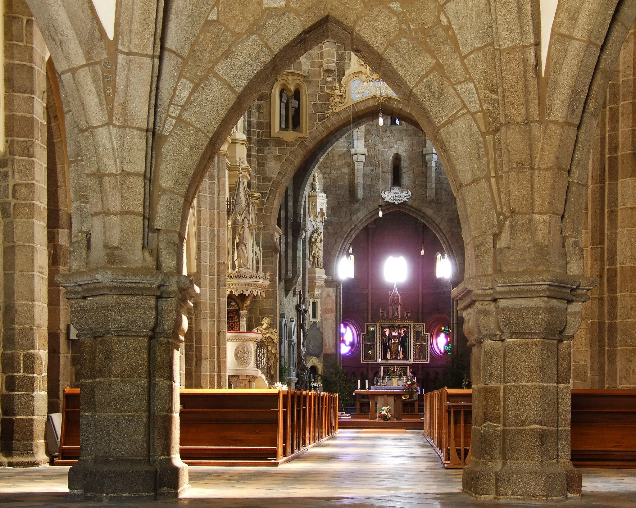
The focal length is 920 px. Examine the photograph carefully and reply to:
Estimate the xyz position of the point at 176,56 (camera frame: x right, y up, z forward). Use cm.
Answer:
(-90, 126, 585)

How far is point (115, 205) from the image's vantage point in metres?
5.73

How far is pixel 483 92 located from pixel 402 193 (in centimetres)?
2098

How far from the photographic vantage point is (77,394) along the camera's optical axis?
8352 millimetres

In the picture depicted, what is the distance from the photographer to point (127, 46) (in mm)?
5715

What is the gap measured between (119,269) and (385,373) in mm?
22422

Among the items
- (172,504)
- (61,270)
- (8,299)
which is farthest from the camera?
(61,270)

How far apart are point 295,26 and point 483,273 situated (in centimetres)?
200

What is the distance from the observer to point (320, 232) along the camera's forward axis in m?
24.6

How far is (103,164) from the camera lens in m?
5.76

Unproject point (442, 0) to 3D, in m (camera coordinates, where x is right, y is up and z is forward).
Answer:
(0.80, 1.63, 5.87)

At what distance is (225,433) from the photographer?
28.5 feet

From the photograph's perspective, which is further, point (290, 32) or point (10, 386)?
point (10, 386)

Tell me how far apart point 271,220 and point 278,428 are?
1069 cm

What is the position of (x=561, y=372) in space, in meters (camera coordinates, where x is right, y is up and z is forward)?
(1.50, -0.73, 5.62)

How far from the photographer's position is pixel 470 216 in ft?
19.3

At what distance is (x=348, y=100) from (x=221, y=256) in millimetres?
6914

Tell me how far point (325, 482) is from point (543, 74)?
3.25 metres

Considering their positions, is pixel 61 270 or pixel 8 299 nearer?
pixel 8 299

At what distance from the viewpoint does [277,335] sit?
18.2 meters

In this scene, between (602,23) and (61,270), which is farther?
(61,270)

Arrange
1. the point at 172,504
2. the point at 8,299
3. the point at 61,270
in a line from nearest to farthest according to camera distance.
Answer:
the point at 172,504
the point at 8,299
the point at 61,270

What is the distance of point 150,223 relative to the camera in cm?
582
